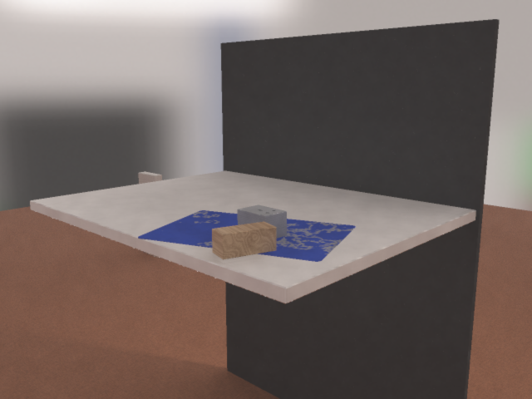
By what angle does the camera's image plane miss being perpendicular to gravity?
78°.

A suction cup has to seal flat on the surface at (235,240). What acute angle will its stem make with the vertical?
90°.

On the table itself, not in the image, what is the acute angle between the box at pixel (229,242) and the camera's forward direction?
61°.

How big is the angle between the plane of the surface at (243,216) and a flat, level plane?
90°.

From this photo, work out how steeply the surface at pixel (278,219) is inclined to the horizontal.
90°.

